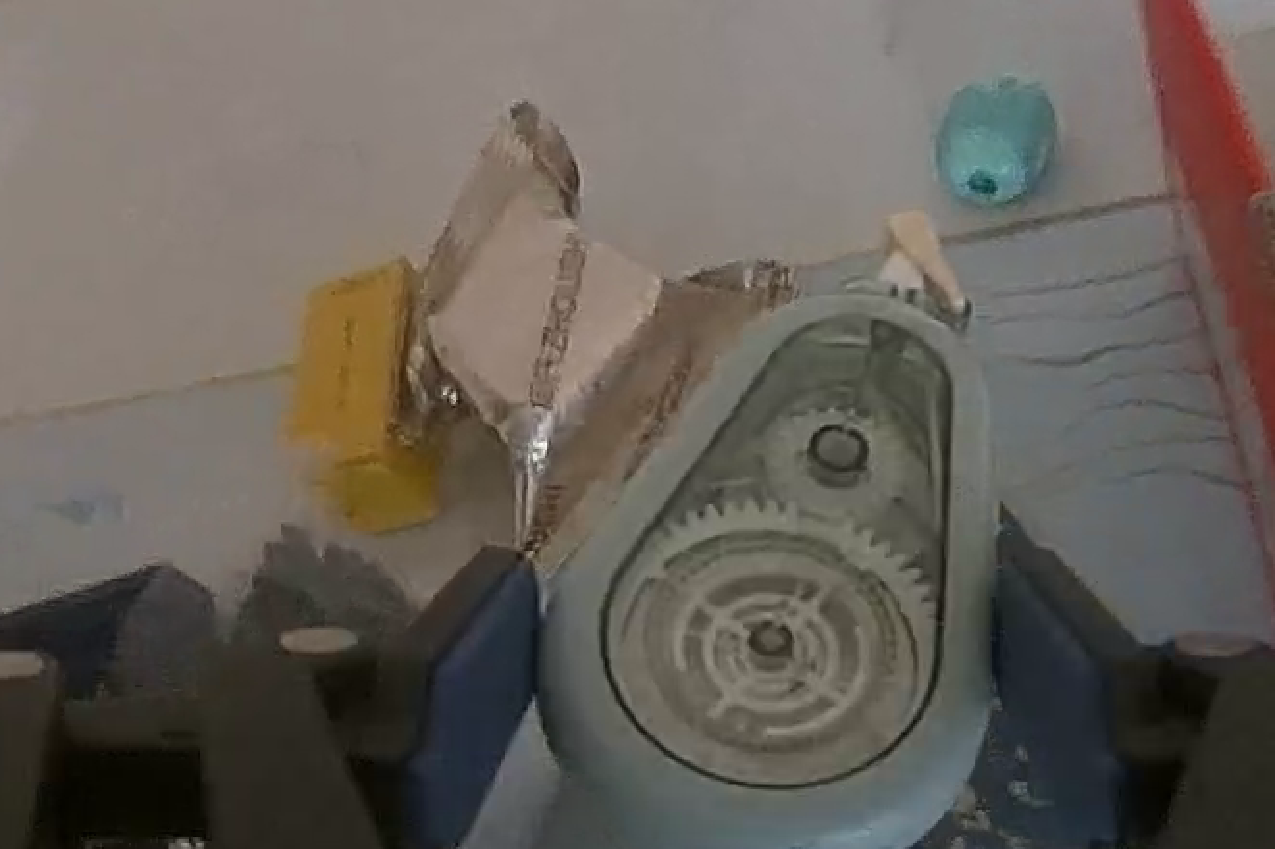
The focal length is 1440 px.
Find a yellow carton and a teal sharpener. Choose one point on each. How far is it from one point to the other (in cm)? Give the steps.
Yellow carton: pixel (361, 395), depth ~ 35.7 cm
Teal sharpener: pixel (992, 145), depth ~ 37.0 cm
Gap in the image plane ~ 17.5 cm
Depth gap = 37.0 - 35.7 = 1.3 cm
Total distance = sqrt(gap in the image plane**2 + depth gap**2) = sqrt(17.5**2 + 1.3**2) = 17.5 cm
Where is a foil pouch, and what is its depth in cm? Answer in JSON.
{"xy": [519, 322], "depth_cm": 33.8}
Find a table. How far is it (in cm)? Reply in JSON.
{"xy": [611, 10], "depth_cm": 49.4}
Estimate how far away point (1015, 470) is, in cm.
32.3
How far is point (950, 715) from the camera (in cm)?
12.9
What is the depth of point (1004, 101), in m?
0.375
